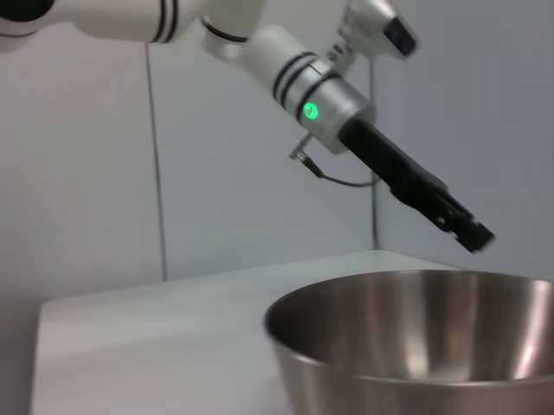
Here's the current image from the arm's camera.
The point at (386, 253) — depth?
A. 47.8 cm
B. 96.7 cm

B. 96.7 cm

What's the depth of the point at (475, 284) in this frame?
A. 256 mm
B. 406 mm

B. 406 mm

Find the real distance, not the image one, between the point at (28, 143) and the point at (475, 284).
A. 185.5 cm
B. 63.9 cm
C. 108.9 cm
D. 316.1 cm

B. 63.9 cm

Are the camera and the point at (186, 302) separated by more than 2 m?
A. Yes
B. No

B. No

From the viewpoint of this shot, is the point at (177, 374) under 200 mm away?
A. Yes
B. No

B. No

